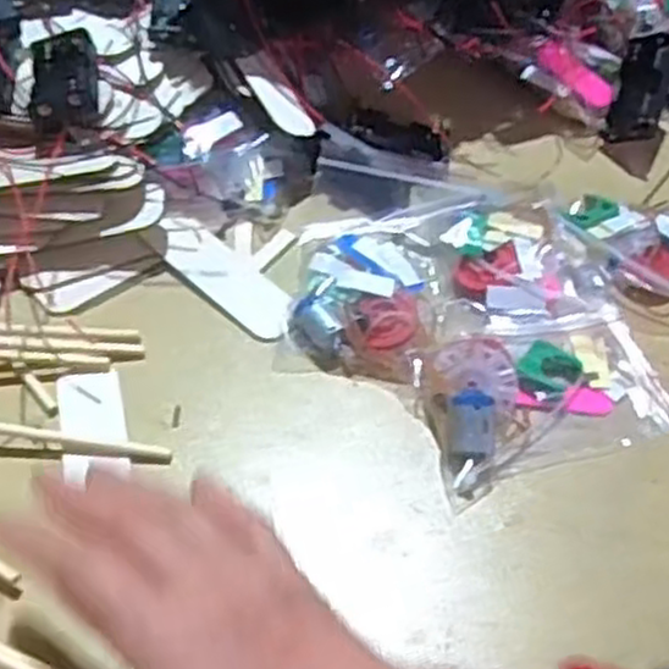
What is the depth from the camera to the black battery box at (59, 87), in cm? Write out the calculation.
Edges: (65, 31), (63, 130)
Physical span across the line of sight ~ 4.9 cm
Apparent span = sqrt((65 - 63)**2 + (130 - 31)**2) = 99 px
Focal length ~ 920 px
Depth = focal length * physical span / apparent span = 920 * 4.9 / 99 = 45.5 cm
